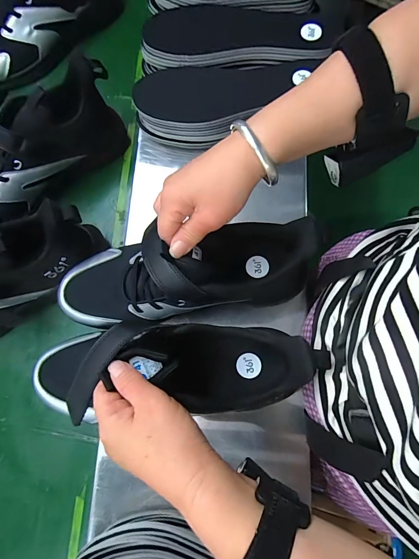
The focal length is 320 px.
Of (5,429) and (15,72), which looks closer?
(5,429)

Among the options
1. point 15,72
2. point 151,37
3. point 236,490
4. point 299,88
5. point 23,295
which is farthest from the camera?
point 15,72

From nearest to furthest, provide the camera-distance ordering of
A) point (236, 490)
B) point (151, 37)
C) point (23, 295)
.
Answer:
point (236, 490)
point (23, 295)
point (151, 37)

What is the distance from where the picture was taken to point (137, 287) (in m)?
0.338

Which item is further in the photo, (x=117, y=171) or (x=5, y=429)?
(x=117, y=171)

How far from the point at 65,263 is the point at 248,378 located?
0.797 feet

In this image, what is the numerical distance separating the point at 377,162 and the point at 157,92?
0.306 metres

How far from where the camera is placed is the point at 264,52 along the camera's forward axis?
427 mm

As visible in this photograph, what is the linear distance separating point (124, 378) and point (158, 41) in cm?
41.9

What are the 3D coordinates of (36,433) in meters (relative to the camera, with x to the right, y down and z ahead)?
(-0.211, 0.188, 0.394)

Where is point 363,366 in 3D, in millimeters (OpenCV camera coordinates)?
(107, 60, 224)

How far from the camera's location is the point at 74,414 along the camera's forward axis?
0.267 m

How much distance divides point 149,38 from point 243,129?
0.945 feet

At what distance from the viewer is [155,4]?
477 millimetres

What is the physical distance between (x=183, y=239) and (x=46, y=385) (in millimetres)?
209

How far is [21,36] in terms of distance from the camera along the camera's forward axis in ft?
1.508

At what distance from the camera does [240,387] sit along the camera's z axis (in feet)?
1.146

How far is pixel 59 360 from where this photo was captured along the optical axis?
0.334m

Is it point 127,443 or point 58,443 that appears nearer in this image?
point 127,443

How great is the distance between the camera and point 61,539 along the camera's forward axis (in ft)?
1.197

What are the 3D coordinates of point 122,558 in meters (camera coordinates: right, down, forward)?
(-0.074, 0.235, 0.272)

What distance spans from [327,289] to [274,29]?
13.82 inches

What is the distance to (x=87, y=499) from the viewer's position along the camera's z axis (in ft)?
1.227
